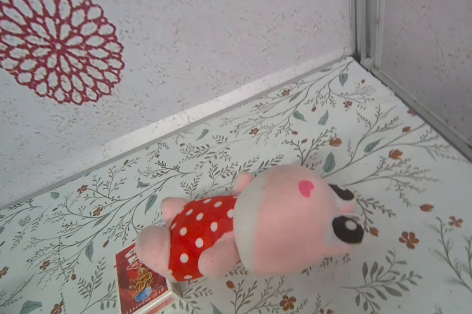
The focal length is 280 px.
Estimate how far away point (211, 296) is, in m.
0.283
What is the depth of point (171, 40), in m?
0.431
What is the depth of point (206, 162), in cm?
41.3
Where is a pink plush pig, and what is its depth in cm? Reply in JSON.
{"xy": [285, 223], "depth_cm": 21.9}
